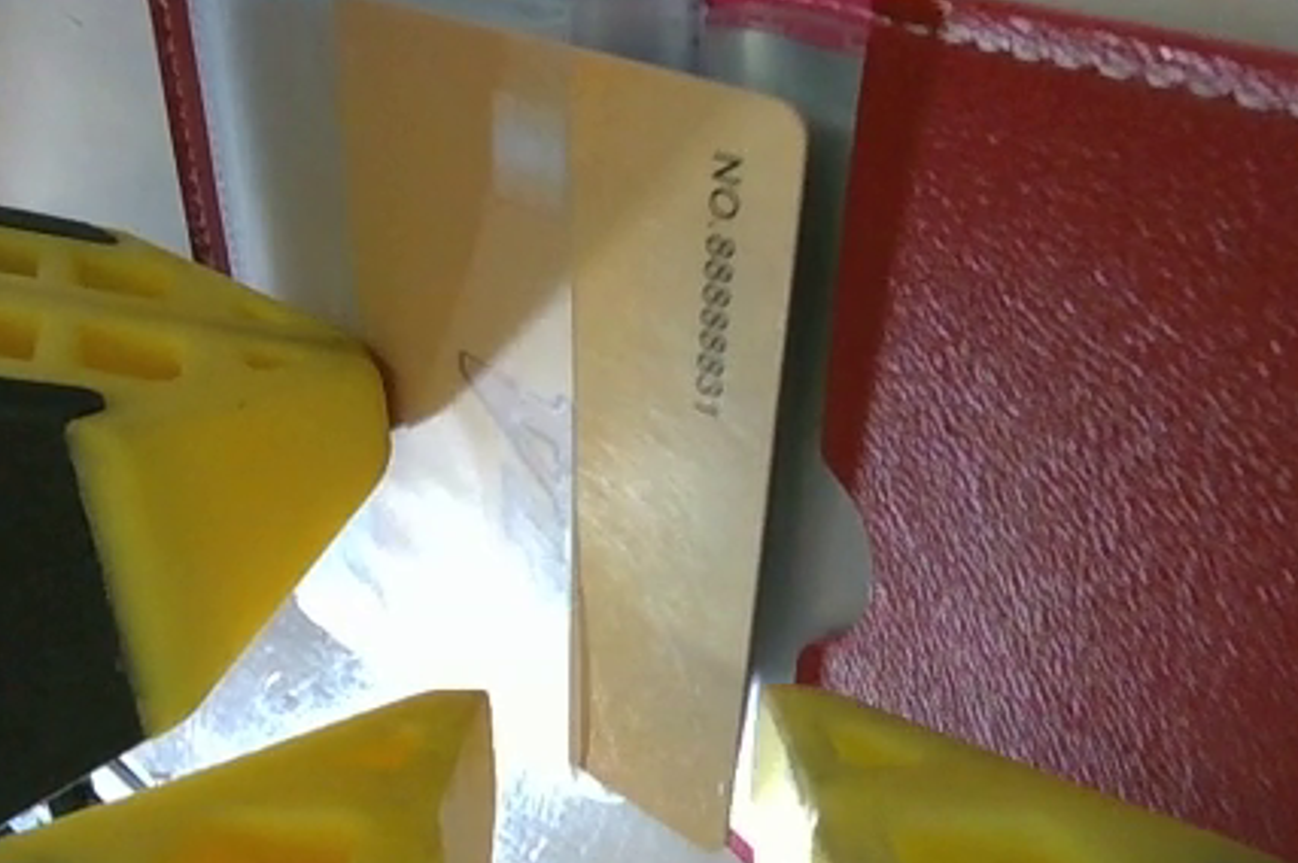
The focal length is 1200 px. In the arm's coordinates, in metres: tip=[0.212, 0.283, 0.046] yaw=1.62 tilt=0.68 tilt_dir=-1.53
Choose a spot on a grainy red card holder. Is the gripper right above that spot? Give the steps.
Grainy red card holder: pixel (1162, 381)
Where the gripper would land: (816, 566)
Gap right in the picture ≈ 0.026 m
Gap up in the picture ≈ 0.030 m
Picture right, in the arm's axes = (cos(yaw), sin(yaw)) = (cos(1.62), sin(1.62)) = (-0.049, 0.999)
Picture up, in the arm's axes = (-sin(yaw), cos(yaw)) = (-0.999, -0.049)
Move = gap right * picture right + gap up * picture up = 0.026 * (-0.049, 0.999) + 0.030 * (-0.999, -0.049) = (-0.031, 0.025) m
Target = tip + move = (0.212, 0.283) + (-0.031, 0.025) = (0.181, 0.308) m
Length of the move = sqrt((-0.031)^2 + 0.025^2) = 0.040 m
Lined up (within 0.02 m)? 0.040 >= 0.02, so no
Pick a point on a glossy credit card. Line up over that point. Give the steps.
Glossy credit card: pixel (661, 381)
Where the gripper would land: (816, 566)
Gap right in the picture ≈ -0.015 m
Gap up in the picture ≈ 0.016 m
Picture right, in the arm's axes = (cos(yaw), sin(yaw)) = (cos(1.62), sin(1.62)) = (-0.049, 0.999)
Picture up, in the arm's axes = (-sin(yaw), cos(yaw)) = (-0.999, -0.049)
Move = gap right * picture right + gap up * picture up = -0.015 * (-0.049, 0.999) + 0.016 * (-0.999, -0.049) = (-0.015, -0.016) m
Target = tip + move = (0.212, 0.283) + (-0.015, -0.016) = (0.197, 0.267) m
Length of the move = sqrt((-0.015)^2 + (-0.016)^2) = 0.022 m
Already lined up (within 0.02 m)? 0.022 >= 0.02, so no
